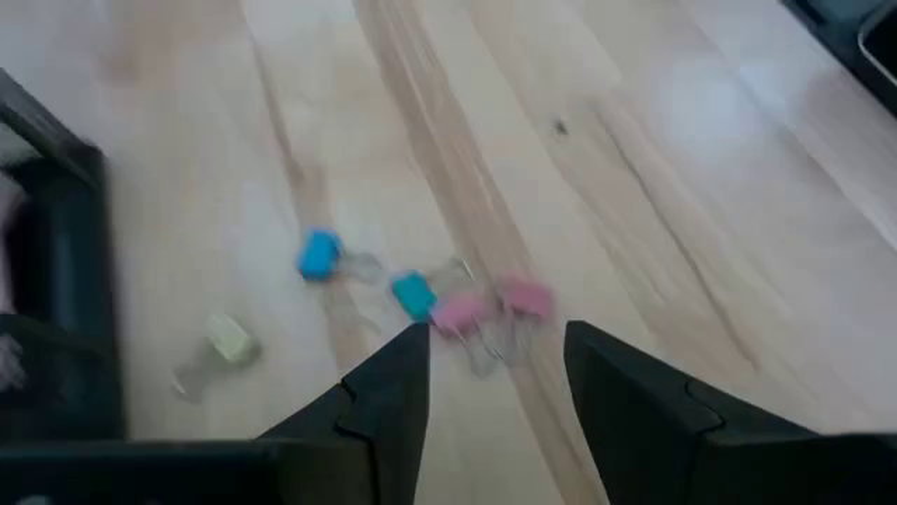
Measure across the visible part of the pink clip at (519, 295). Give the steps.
Physical size ≈ 1.8 cm
Edge pixels: (499, 289), (553, 305)
Apparent size = sqrt((553 - 499)^2 + (305 - 289)^2) = 56 px
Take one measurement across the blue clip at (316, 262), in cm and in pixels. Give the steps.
Physical size ≈ 1.7 cm
Edge pixels: (309, 280), (330, 232)
Apparent size = sqrt((330 - 309)^2 + (280 - 232)^2) = 52 px
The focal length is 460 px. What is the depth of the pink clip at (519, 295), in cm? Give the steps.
Distance from the camera = focal length * physical size / apparent size = 460 * 1.8 / 56 = 14.8 cm
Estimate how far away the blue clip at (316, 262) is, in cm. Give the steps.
Distance from the camera = focal length * physical size / apparent size = 460 * 1.7 / 52 = 15.0 cm
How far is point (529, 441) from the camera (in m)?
0.131
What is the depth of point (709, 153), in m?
0.176
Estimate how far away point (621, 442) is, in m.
0.078
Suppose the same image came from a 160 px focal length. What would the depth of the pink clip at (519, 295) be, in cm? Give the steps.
Distance from the camera = focal length * physical size / apparent size = 160 * 1.8 / 56 = 5.1 cm
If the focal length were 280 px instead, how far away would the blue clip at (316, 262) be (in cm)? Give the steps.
Distance from the camera = focal length * physical size / apparent size = 280 * 1.7 / 52 = 9.2 cm
